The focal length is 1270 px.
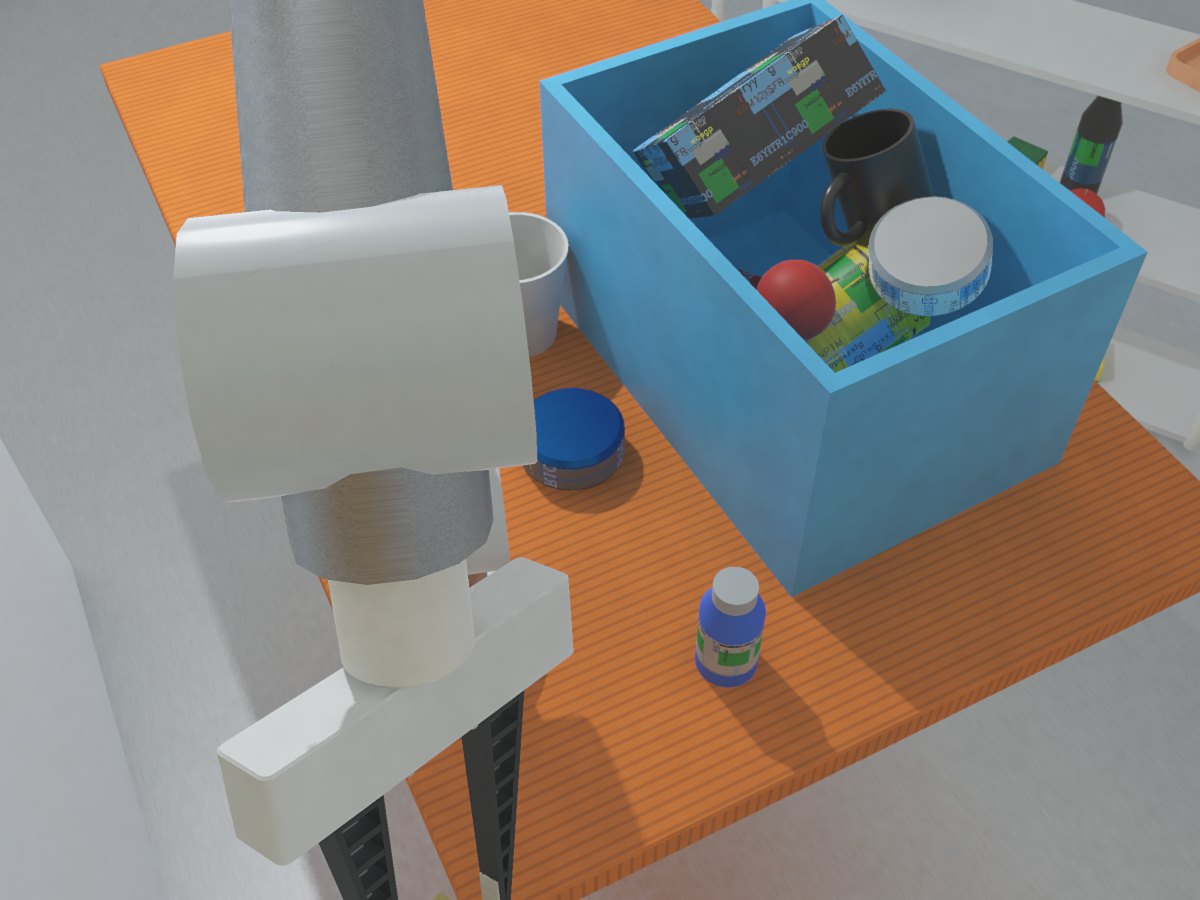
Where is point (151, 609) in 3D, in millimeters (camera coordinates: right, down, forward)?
(-659, 234, 1866)

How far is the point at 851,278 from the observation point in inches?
37.67

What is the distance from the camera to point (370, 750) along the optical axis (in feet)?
1.457

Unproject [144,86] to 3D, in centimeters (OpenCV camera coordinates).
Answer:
(-49.0, -39.1, 136.6)

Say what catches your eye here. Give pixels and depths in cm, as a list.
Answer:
- mug [873, 174]: 91.4 cm
- box [761, 119]: 94.0 cm

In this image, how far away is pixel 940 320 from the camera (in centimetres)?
106.3

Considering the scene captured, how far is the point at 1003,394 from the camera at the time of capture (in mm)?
884

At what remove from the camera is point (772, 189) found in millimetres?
1189

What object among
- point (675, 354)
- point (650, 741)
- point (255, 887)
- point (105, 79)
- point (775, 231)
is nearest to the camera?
point (650, 741)

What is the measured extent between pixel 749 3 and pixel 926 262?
224.1cm

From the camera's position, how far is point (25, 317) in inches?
89.41

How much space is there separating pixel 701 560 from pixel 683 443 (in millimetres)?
102

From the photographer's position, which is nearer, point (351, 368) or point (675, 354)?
point (351, 368)

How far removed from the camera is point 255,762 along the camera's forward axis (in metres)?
0.417

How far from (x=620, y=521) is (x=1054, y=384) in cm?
33.4

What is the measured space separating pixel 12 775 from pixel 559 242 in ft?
2.070

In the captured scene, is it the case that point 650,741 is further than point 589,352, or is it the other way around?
point 589,352

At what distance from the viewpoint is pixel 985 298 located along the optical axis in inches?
39.33
